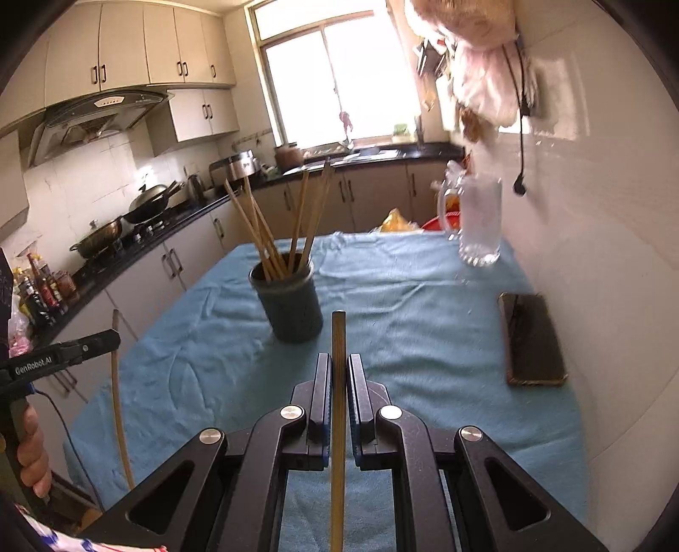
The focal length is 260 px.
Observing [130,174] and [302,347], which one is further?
[130,174]

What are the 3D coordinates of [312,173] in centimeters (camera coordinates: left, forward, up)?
(13.5, 144.7, 72.4)

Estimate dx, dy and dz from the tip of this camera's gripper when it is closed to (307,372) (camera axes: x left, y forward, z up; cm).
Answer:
(3.5, 17.7, -5.9)

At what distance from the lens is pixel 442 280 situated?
40.4 cm

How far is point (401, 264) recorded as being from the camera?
470 millimetres

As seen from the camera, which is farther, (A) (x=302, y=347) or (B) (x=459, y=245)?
(B) (x=459, y=245)

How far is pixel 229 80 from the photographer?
4.921ft

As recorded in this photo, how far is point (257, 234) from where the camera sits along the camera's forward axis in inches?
13.38

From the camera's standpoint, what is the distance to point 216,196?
156.2cm

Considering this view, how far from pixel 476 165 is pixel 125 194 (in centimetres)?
203.3

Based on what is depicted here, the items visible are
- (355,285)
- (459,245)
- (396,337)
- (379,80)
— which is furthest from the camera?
(379,80)

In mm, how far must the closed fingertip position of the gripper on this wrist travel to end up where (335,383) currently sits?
16

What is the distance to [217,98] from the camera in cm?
151.8

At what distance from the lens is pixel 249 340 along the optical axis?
0.374 m

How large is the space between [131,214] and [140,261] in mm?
440

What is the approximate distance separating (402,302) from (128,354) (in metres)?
0.519

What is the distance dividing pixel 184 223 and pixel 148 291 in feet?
1.380

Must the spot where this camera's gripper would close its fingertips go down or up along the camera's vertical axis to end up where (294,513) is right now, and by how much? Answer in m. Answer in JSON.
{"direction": "down", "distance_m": 0.155}

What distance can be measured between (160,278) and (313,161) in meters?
1.439

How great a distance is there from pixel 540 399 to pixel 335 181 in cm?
149.1

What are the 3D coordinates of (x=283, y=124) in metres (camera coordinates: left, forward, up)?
(0.440, 1.862, 1.448)

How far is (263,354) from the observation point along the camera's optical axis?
1.131 ft

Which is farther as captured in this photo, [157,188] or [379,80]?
[379,80]

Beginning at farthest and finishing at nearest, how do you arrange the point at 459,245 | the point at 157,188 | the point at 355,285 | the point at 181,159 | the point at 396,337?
1. the point at 181,159
2. the point at 157,188
3. the point at 459,245
4. the point at 355,285
5. the point at 396,337

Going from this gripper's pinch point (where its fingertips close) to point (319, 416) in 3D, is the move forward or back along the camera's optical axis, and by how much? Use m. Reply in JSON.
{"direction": "back", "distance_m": 0.052}

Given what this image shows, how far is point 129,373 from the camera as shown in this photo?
13.43 inches

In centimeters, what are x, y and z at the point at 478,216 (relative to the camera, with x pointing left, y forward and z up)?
(-24.9, 38.9, 13.3)
